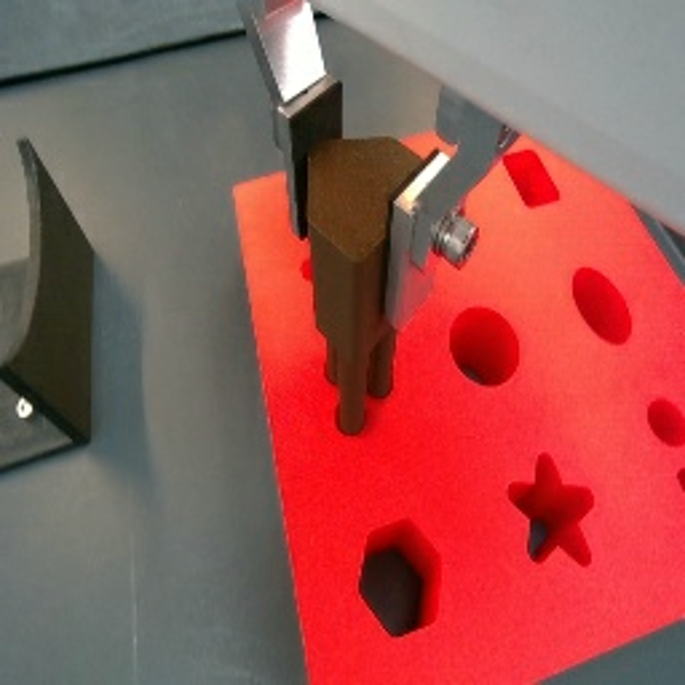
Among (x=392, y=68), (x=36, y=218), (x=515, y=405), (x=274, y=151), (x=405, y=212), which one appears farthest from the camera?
(x=392, y=68)

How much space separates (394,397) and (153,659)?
0.151m

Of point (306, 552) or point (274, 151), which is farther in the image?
point (274, 151)

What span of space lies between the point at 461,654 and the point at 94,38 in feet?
1.498

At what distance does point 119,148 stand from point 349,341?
0.294 metres

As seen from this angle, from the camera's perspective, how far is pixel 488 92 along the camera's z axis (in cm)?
7.1

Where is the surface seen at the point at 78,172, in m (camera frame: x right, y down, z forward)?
(-0.205, -0.102, 0.331)

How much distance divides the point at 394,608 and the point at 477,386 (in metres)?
0.092

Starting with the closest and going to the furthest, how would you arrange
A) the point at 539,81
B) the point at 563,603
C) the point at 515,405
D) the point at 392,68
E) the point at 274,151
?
1. the point at 539,81
2. the point at 563,603
3. the point at 515,405
4. the point at 274,151
5. the point at 392,68

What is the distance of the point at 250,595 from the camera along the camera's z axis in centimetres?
21.1

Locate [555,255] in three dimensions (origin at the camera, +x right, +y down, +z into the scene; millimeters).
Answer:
(123, -36, 232)

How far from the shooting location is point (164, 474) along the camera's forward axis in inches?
9.28

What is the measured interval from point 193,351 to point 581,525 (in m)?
0.222

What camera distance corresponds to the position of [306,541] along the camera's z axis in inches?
6.86

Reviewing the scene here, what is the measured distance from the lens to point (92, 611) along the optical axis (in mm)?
209

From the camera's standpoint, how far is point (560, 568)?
0.553ft

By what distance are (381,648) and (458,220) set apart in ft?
0.401

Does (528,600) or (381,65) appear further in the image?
(381,65)

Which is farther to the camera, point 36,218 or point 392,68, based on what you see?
point 392,68

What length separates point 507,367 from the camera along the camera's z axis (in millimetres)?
222

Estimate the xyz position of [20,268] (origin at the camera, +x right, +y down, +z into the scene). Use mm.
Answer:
(-218, -38, 287)

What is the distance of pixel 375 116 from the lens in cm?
35.3

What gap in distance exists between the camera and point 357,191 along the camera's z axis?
0.129 metres
